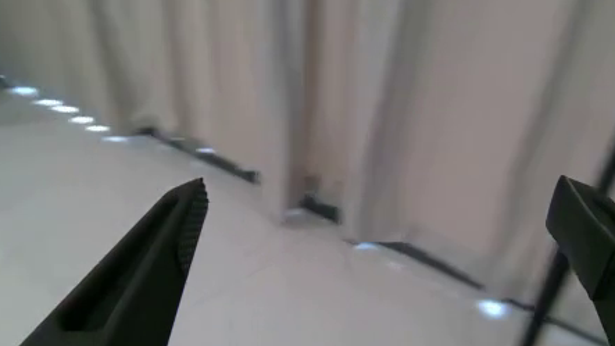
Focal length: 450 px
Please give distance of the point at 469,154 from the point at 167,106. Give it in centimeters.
Somewhere around 143.8 centimeters.
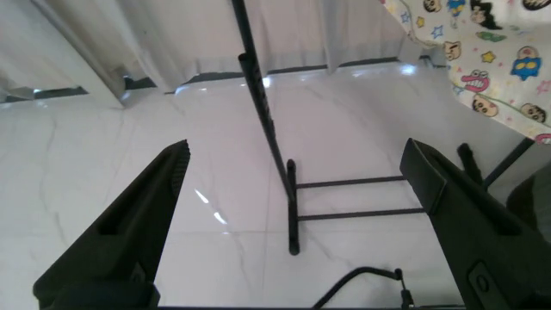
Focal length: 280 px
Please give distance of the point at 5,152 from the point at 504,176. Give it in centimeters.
Somewhere around 248.8 centimeters.
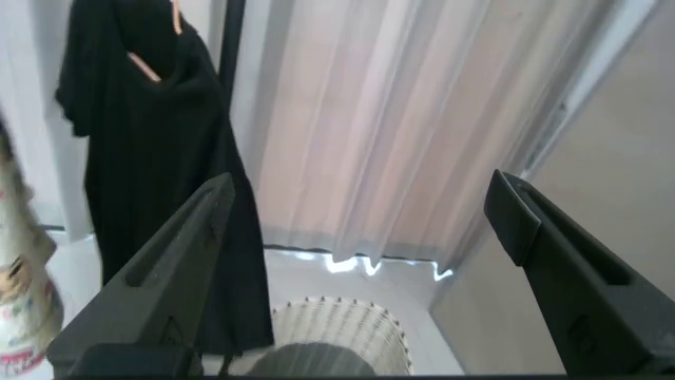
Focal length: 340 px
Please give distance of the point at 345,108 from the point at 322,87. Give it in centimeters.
Somewhere around 11.7 centimeters.
